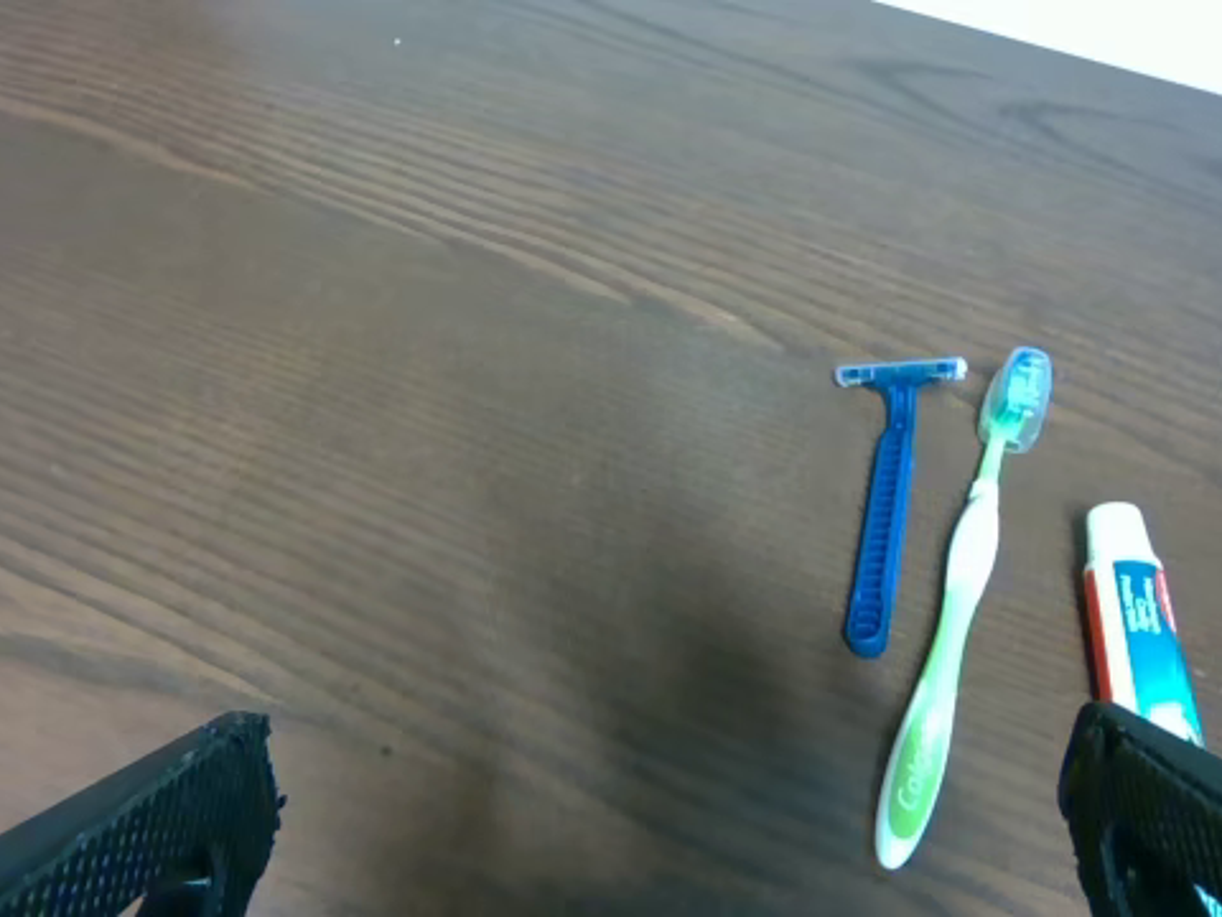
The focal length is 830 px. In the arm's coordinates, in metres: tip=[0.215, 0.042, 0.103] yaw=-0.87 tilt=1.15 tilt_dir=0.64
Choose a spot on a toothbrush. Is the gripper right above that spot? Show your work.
Toothbrush: pixel (1017, 396)
Going straight down, the gripper lands: below the picture
Offset right in the picture ≈ 0.141 m
Offset up in the picture ≈ 0.164 m
Picture right, in the arm's axes = (cos(yaw), sin(yaw)) = (cos(-0.87), sin(-0.87)) = (0.645, -0.764)
Picture up, in the arm's axes = (-sin(yaw), cos(yaw)) = (0.764, 0.645)
Move = offset right × picture right + offset up × picture up = 0.141 × (0.645, -0.764) + 0.164 × (0.764, 0.645) = (0.216, -0.002) m
Goal = tip + move = (0.215, 0.042) + (0.216, -0.002) = (0.431, 0.040) m
Length of the move = √(0.216² + (-0.002)²) = 0.216 m
Lined up (within 0.02 m)? 0.216 ≥ 0.02, so no
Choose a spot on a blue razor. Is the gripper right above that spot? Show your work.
Blue razor: pixel (892, 380)
Going straight down, the gripper lands: below the picture
Offset right in the picture ≈ 0.103 m
Offset up in the picture ≈ 0.176 m
Picture right, in the arm's axes = (cos(yaw), sin(yaw)) = (cos(-0.87), sin(-0.87)) = (0.645, -0.764)
Picture up, in the arm's axes = (-sin(yaw), cos(yaw)) = (0.764, 0.645)
Move = offset right × picture right + offset up × picture up = 0.103 × (0.645, -0.764) + 0.176 × (0.764, 0.645) = (0.201, 0.035) m
Goal = tip + move = (0.215, 0.042) + (0.201, 0.035) = (0.416, 0.077) m
Length of the move = √(0.201² + 0.035²) = 0.204 m
Lined up (within 0.02 m)? 0.204 ≥ 0.02, so no
